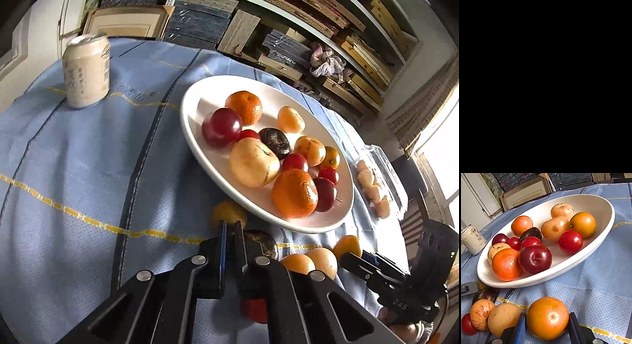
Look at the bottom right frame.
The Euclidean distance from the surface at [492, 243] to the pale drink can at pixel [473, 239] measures 16.5 cm.
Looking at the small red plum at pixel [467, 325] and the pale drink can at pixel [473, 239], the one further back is the pale drink can.
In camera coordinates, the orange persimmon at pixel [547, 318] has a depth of 9.9 cm.
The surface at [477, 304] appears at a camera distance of 14.8 cm.
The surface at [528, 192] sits 130.3 cm from the camera.
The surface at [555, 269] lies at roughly 13.3 cm from the camera.
